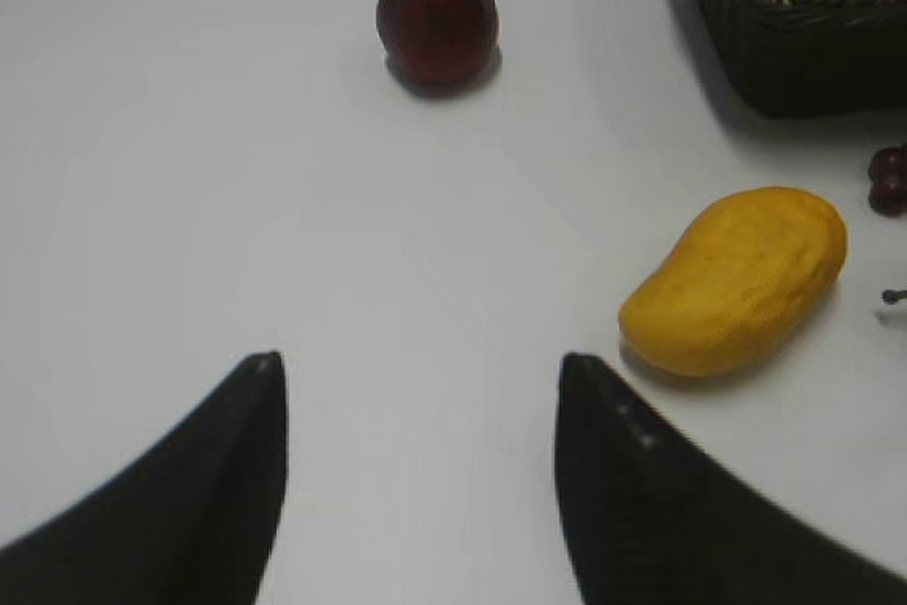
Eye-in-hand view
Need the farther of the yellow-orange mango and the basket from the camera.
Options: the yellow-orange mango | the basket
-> the basket
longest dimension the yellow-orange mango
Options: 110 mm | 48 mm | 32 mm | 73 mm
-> 110 mm
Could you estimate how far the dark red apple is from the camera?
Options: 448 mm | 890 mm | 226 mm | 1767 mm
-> 448 mm
